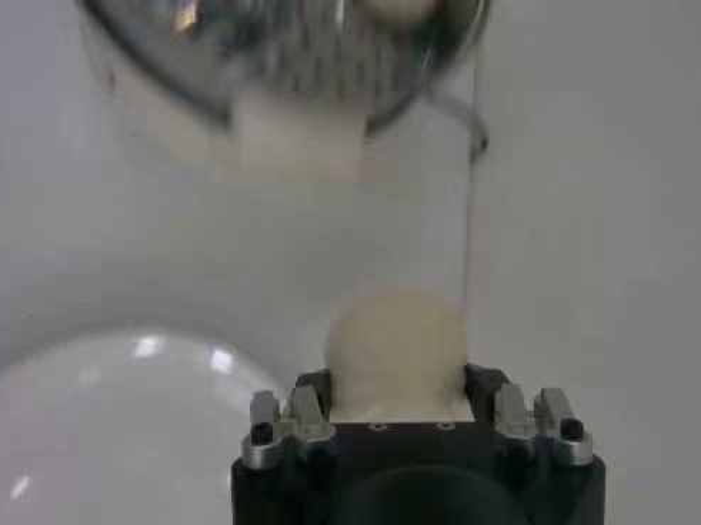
Checking: how far is the point at (112,313) from my camera right now?
A: 412 mm
B: 871 mm
C: 195 mm
D: 92 mm
Answer: A
Let me know the depth of the point at (97,288).
A: 411 mm
B: 695 mm
Answer: A
Can you estimate how far the point at (112,313) is from the point at (33,491)?
A: 92 mm
B: 233 mm
C: 147 mm
Answer: C
What's the distance to the point at (370,46) from the camera position?
A: 175 mm
B: 375 mm
Answer: B
How far does the point at (33,491) lie from the point of view of this shot?
A: 182 mm
B: 375 mm
Answer: B
Give me the range from the camera to the point at (409,276).
A: 288 mm
B: 530 mm
Answer: B
Compared with the point at (581,355), is the point at (149,338) closer to the camera?
A: No
B: Yes
Answer: B
